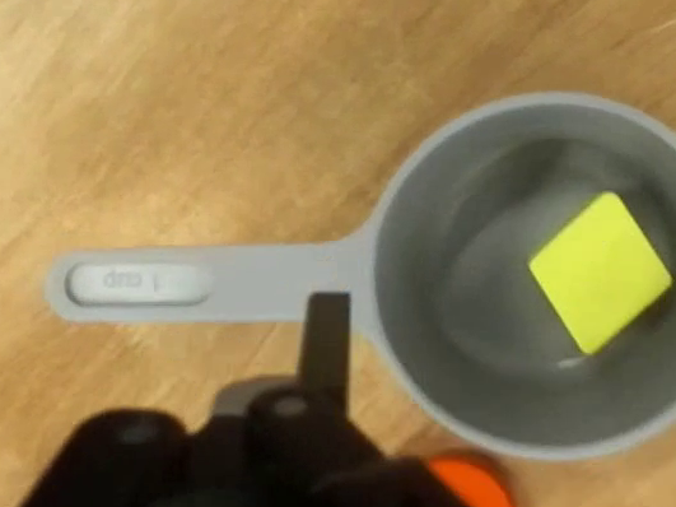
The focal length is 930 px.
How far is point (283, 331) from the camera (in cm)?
28.7
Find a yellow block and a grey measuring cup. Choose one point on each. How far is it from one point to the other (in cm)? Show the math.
Yellow block: pixel (597, 270), depth ≈ 23.4 cm
Grey measuring cup: pixel (541, 400), depth ≈ 24.5 cm
Offset across the image ≈ 3.7 cm
Depth offset = 24.5 − 23.4 = 1.1 cm
Total distance = √(offset across the image² + depth offset²) = √(3.7² + 1.1²) = 3.9 cm
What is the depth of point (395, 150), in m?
0.280
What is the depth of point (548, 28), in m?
0.270
